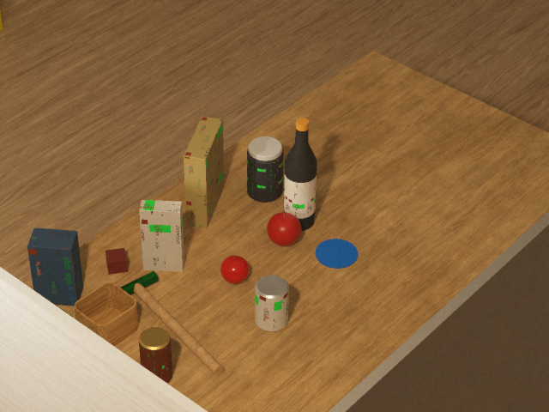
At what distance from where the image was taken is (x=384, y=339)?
284.2cm

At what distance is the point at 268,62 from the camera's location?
15.955 ft

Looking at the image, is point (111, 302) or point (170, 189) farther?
point (170, 189)

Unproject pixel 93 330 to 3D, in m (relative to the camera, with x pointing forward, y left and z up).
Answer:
(2.774, 0.390, -0.268)

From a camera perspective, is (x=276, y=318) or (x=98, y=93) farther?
(x=98, y=93)

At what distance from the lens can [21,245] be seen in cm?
404.9

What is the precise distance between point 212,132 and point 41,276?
53.7cm

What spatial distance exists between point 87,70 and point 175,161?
652mm

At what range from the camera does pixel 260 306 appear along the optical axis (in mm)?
2815

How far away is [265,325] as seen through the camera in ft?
9.324

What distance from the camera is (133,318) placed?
282.0cm

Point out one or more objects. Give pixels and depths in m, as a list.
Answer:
- block (117, 261): 2.969 m
- hammer (171, 320): 2.842 m

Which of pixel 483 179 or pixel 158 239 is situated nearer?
pixel 158 239

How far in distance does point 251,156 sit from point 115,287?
19.79 inches

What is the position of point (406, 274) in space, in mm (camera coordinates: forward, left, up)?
(3005, -308, -160)

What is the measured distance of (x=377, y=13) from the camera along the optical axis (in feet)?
16.874

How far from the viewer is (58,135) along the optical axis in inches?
176.92

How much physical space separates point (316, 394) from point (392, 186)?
0.729m
